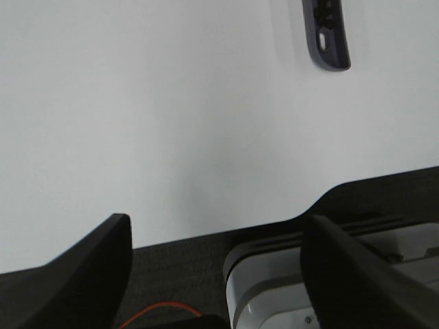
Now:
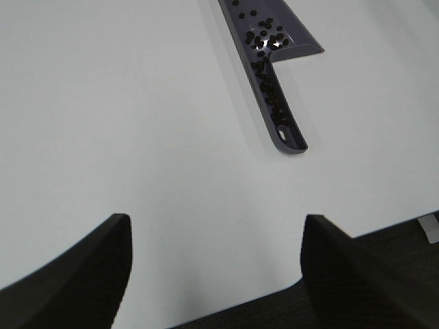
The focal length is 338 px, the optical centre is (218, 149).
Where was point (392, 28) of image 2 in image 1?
out of view
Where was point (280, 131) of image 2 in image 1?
[320, 36]
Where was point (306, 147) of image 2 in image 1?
[348, 66]
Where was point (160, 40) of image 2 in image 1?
out of view
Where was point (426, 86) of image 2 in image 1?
out of view
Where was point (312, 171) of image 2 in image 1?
[348, 92]
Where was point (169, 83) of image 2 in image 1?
out of view
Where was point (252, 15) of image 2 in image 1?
out of view
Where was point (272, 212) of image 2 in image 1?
[290, 136]
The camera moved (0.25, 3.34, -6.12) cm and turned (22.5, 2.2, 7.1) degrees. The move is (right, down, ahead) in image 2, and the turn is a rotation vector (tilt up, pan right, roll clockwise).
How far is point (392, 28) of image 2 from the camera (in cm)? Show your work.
In image 1: out of view, so can't triangulate
Estimated depth: about 45.8 cm
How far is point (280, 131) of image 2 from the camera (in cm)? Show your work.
In image 1: (320, 36)
Lens distortion: small
Without the rotation = (320, 36) rotated by (-22.5, -2.2, -7.1) degrees = (295, 163)
Shift in y = 163 - 131 = 32 px
Pixels from centre = 163 - 149 = 14 px
Depth = (focal length * move down - pixels from centre * move ahead) / shift = (338 * 3.34 - 14 * (-6.12)) / 32 = (1128.92 - (-85.68)) / 32 = 1214.6 / 32 = 38.0 cm
